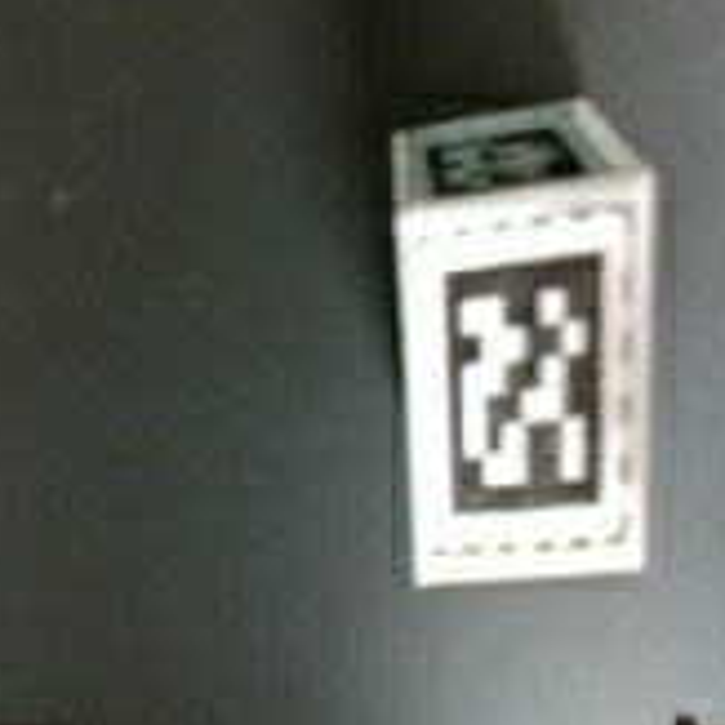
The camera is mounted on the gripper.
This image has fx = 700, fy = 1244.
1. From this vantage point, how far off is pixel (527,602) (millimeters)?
Approximately 133 mm.
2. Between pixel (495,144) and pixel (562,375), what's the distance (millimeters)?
25 mm
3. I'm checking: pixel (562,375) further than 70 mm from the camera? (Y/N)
Y
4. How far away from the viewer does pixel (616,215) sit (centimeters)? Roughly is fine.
Pixel (616,215) sits about 9 cm away.
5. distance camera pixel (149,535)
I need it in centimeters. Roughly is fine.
I'd estimate 13 cm.
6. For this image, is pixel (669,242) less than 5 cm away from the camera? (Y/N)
N
